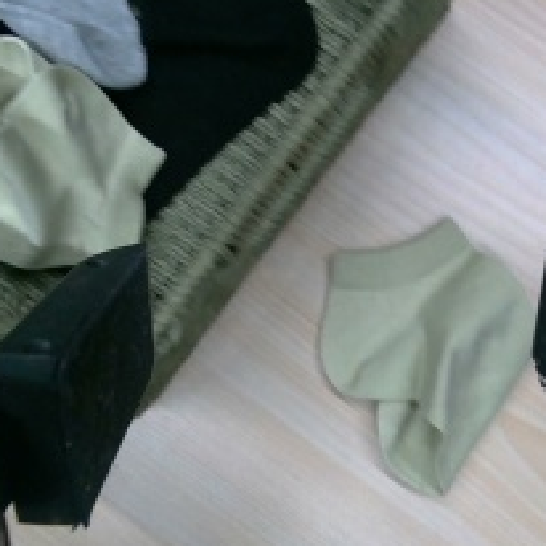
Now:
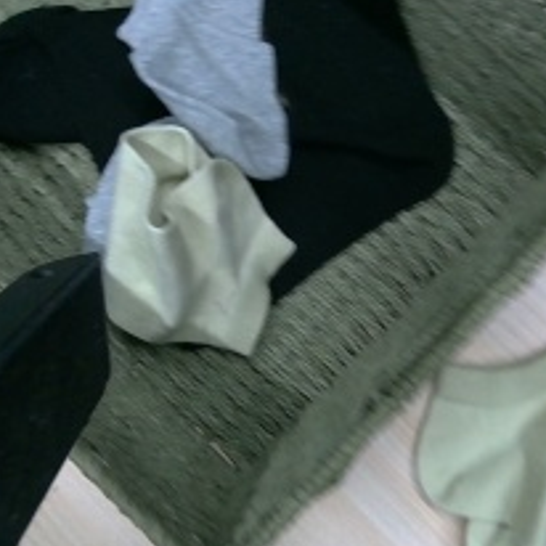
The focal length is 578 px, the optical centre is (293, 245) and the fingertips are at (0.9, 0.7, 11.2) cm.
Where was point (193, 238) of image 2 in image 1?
[44, 148]
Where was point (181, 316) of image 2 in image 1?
[48, 235]
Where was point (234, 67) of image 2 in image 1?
out of view
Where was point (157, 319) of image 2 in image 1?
[25, 241]
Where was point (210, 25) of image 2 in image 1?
out of view
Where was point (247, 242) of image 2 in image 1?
[113, 154]
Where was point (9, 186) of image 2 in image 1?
out of view
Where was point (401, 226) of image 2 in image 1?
[273, 120]
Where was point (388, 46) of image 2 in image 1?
out of view
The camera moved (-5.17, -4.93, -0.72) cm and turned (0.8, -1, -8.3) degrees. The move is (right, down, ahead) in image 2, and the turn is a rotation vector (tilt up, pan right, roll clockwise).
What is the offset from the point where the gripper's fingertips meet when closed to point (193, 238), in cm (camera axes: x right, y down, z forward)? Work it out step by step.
Match in image 1: (44, 148)
Lens distortion: small
With the camera's turn undone = (44, 148) rotated by (-0.8, 1, 8.3) degrees = (72, 123)
Disparity in x = 72 - 193 = -121 px
Pixels from centre = 72 - 293 = -221 px
Depth = (focal length · move right - pixels from centre · move ahead) / disparity = (578 · (-5.17) - (-221) · (-0.72)) / (-121) = (-2988.26 - 159.12) / (-121) = -3147.38 / (-121) = 26.0 cm
Right of the camera = (x - centre x) · depth / focal length = (193 - 293) · 26.0 / 578 = -4.5 cm
Down from the camera = (y - centre y) · depth / focal length = (238 - 245) · 26.0 / 578 = -0.3 cm
Offset = (right, down, depth) - fingertips = (-4.5, -0.3, 26.0) - (0.9, 0.7, 11.2) = (-5.4, -1.0, 14.8) cm
Between the fingers? no
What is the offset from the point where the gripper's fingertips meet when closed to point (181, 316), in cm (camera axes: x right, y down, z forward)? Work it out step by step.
Match in image 1: (48, 235)
Lens distortion: small
With the camera's turn undone = (48, 235) rotated by (-0.8, 1, 8.3) degrees = (63, 209)
Disparity in x = 63 - 181 = -118 px
Pixels from centre = 63 - 293 = -230 px
Depth = (focal length · move right - pixels from centre · move ahead) / disparity = (578 · (-5.17) - (-230) · (-0.72)) / (-118) = (-2988.26 - 165.6) / (-118) = -3153.86 / (-118) = 26.7 cm
Right of the camera = (x - centre x) · depth / focal length = (181 - 293) · 26.7 / 578 = -5.2 cm
Down from the camera = (y - centre y) · depth / focal length = (316 - 245) · 26.7 / 578 = 3.3 cm
Offset = (right, down, depth) - fingertips = (-5.2, 3.3, 26.7) - (0.9, 0.7, 11.2) = (-6.1, 2.6, 15.5) cm
Between the fingers? no
